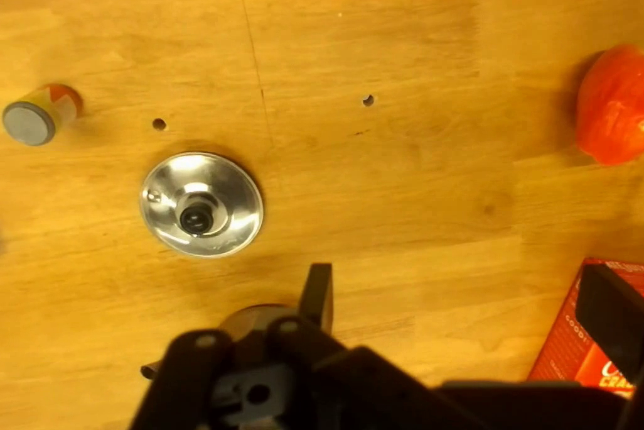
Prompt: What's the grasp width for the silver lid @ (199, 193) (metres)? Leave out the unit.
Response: 0.095

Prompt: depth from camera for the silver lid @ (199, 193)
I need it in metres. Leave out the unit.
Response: 0.362

